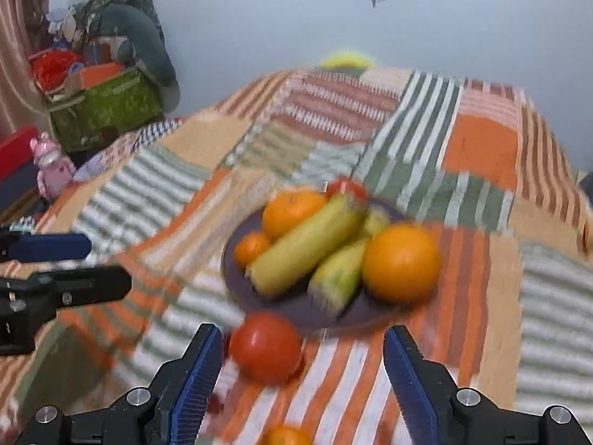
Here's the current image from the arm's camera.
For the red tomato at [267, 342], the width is 1.9 in.
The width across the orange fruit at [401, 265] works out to 2.4 in.
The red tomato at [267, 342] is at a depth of 8.2 in.
